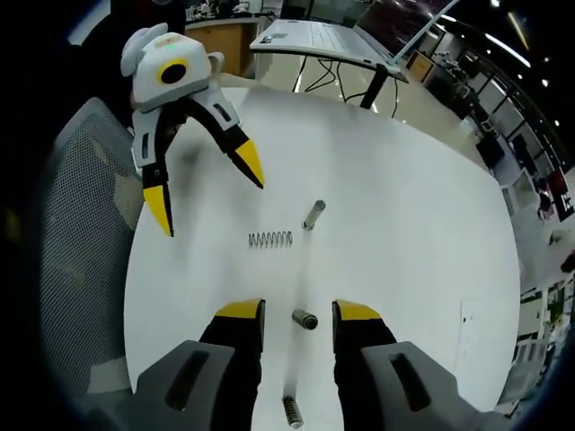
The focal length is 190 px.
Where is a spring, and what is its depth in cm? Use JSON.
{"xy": [282, 238], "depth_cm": 23.6}
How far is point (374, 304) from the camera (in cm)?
22.0
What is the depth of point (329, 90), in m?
1.704
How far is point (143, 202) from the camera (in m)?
0.233
